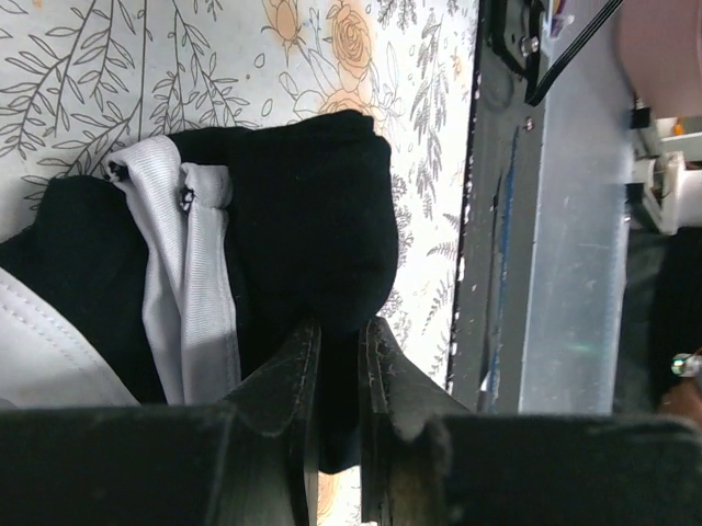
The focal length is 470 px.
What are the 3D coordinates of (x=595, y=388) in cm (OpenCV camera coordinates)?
(31.9, 16.4, 60.9)

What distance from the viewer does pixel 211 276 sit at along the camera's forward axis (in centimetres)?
12.3

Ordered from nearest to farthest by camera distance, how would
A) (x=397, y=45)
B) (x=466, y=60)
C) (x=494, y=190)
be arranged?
(x=397, y=45), (x=466, y=60), (x=494, y=190)

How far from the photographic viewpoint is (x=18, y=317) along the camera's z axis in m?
0.094

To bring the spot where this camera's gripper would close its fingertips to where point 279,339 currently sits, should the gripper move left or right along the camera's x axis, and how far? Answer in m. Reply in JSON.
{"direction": "left", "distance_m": 0.019}

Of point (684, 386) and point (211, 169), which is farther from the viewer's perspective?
point (684, 386)

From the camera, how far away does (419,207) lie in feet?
0.816

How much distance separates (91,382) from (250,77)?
108 mm

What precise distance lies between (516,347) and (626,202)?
1.505 ft

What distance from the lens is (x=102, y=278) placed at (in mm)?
109

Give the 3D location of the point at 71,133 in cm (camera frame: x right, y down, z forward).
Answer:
(-7.0, -3.3, 11.8)

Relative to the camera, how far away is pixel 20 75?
0.357 ft

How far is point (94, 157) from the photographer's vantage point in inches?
4.81

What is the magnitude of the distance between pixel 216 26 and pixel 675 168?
965 millimetres

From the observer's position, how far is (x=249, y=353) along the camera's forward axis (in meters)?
0.132

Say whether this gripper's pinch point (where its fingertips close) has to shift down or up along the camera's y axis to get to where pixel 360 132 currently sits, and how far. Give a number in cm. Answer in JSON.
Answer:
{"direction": "up", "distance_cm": 5.6}

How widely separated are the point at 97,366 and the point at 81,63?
7.6cm

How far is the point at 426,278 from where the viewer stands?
0.258m

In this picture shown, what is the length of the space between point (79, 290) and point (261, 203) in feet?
0.161

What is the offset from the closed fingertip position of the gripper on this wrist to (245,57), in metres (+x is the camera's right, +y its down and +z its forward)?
(-0.034, -0.089, 0.008)

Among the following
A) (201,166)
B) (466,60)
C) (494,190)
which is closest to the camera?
(201,166)

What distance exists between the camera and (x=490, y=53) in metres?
0.303

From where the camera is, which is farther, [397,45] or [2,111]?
[397,45]

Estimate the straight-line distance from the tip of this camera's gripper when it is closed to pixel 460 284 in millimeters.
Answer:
157

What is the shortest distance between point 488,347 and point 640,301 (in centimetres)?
64.3

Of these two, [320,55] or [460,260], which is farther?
[460,260]

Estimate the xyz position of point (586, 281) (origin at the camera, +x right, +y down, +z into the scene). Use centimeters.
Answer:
(26.6, 2.0, 52.8)
